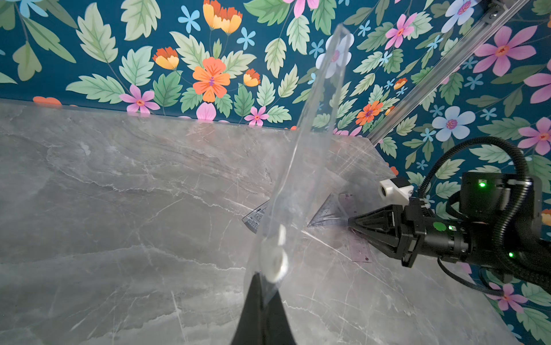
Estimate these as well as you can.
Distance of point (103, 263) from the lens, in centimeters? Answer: 21.7
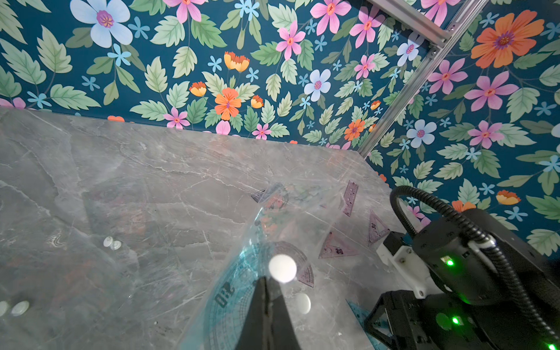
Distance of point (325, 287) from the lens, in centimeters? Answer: 33.8
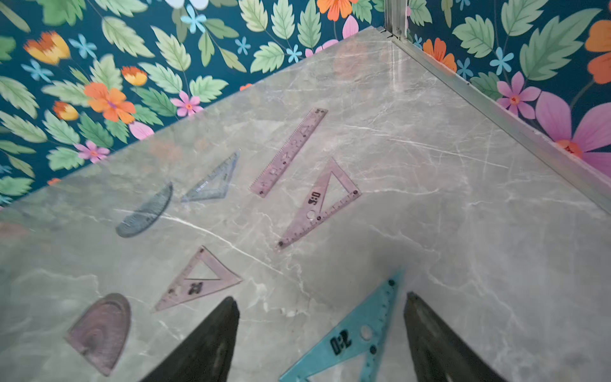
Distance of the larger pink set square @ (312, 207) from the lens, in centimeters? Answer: 24.8
